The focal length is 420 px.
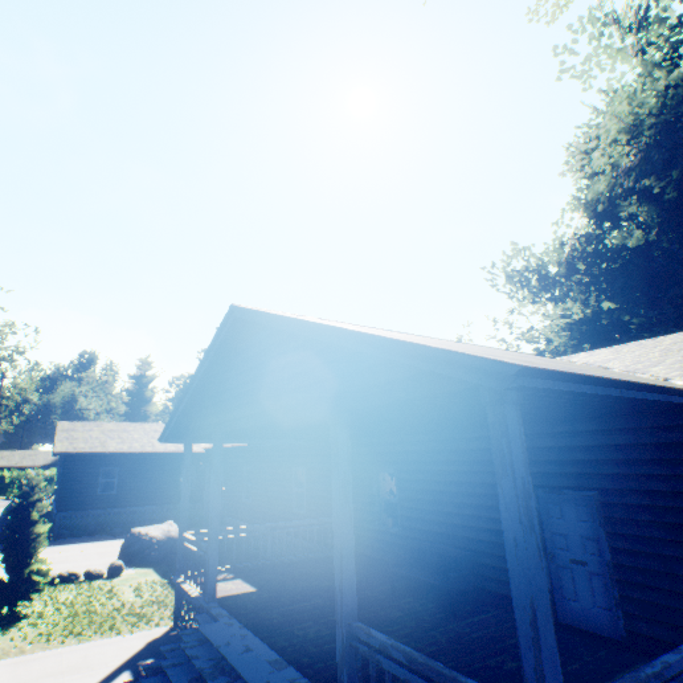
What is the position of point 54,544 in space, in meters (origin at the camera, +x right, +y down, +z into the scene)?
(-14.28, 10.10, 20.35)

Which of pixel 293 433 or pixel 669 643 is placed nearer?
pixel 669 643

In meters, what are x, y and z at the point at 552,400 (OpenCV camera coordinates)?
(2.39, 0.67, 5.07)

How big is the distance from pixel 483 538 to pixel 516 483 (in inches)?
271

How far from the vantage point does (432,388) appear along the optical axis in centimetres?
436

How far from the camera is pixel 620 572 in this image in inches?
290

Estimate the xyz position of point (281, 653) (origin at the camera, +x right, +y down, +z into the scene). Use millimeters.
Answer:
(-973, 4879, 6744)

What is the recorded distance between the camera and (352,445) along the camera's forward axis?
13595 mm

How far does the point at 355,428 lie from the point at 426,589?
4216 millimetres

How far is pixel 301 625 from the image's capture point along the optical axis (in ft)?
25.8

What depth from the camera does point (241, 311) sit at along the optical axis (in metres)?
7.70

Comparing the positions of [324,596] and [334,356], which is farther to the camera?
[324,596]

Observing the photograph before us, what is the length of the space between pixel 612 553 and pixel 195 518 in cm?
2694

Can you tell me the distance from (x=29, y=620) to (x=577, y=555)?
1292cm

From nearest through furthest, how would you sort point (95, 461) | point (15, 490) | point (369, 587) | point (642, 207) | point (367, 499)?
point (369, 587) < point (367, 499) < point (642, 207) < point (95, 461) < point (15, 490)

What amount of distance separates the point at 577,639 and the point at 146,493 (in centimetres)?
2625

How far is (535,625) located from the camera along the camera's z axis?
3.29m

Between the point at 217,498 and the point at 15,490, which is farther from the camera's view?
the point at 15,490

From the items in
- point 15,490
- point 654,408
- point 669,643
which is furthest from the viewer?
point 15,490

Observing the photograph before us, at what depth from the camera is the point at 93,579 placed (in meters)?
14.4

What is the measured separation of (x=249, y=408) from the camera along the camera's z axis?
8.16 meters

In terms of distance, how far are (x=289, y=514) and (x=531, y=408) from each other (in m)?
12.8

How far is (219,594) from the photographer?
953 centimetres
